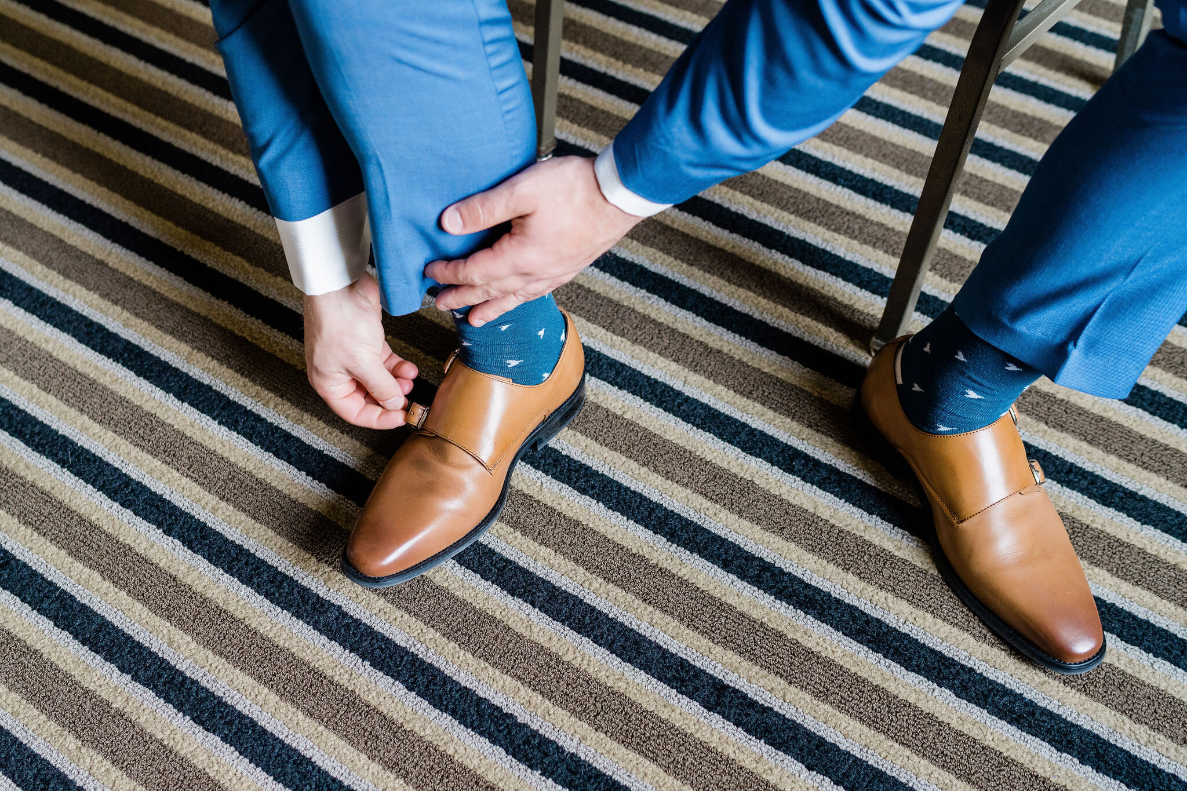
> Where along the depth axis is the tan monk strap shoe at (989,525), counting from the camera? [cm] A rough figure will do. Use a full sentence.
The tan monk strap shoe at (989,525) lies at roughly 75 cm from the camera.
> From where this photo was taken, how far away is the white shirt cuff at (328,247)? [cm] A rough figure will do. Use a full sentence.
The range from the camera to the white shirt cuff at (328,247) is 66 cm.
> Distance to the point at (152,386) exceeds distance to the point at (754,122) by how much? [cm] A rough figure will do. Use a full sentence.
From the viewpoint, the point at (152,386) is farther than the point at (754,122) by approximately 33 cm.
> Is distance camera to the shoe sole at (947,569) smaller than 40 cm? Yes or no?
No.
